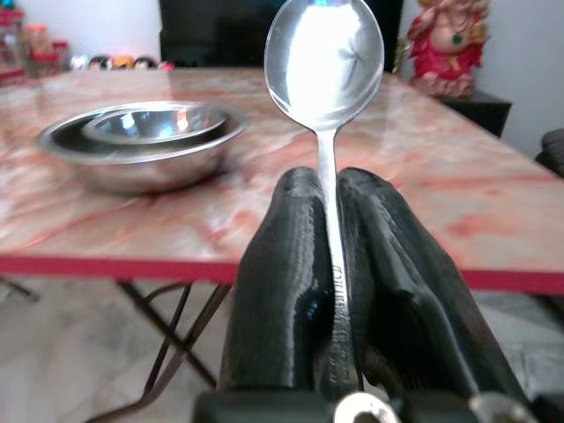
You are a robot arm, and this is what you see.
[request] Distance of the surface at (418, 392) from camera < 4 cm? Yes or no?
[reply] no
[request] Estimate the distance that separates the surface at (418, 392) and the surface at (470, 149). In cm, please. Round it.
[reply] around 44 cm
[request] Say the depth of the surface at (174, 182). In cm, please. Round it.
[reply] around 30 cm
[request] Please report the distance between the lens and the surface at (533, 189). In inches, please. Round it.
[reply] around 13 in
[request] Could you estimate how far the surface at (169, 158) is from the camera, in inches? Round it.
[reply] around 11 in
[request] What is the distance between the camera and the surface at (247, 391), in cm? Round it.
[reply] around 7 cm
